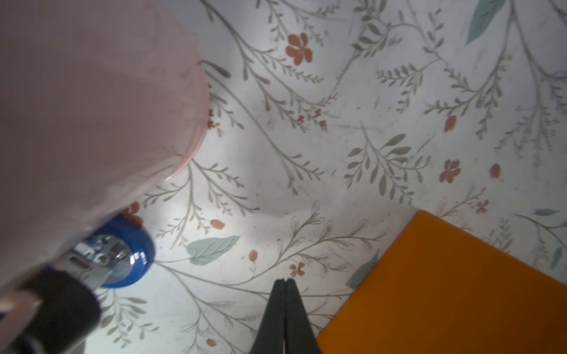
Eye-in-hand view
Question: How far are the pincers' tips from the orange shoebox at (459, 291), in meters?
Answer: 0.09 m

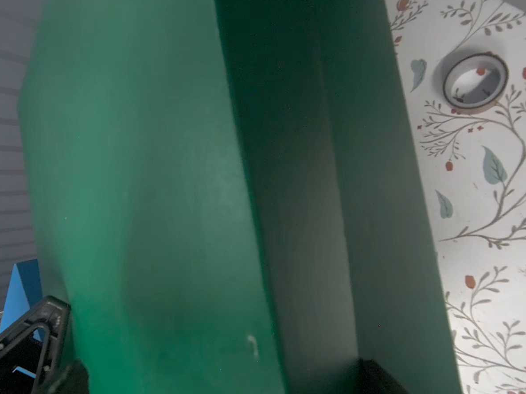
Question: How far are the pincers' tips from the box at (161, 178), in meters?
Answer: 0.06 m

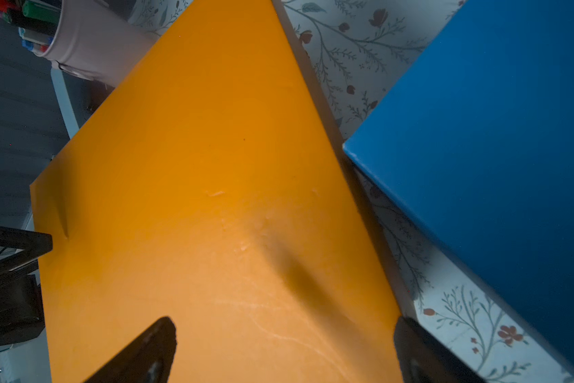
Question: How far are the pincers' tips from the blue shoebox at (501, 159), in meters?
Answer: 0.10 m

